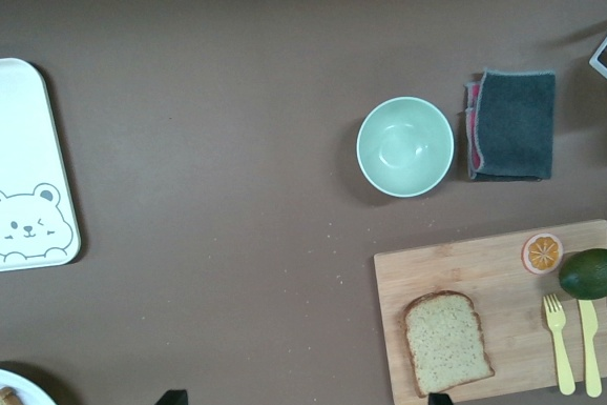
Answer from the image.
Does the bread slice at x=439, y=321 have a width smaller than 0.073 metres?
No

Does the blue bowl at x=404, y=139 measure less than 0.3 metres in width?
Yes

Which direction on screen, down or up, brings the blue bowl at x=404, y=139 to the bread slice?
down

Is it left or right that the blue bowl at x=404, y=139 needs to move in order to be horizontally centred in the image?
left

which way should the bread slice move sideways to be horizontally centered in the image? one word please.
left

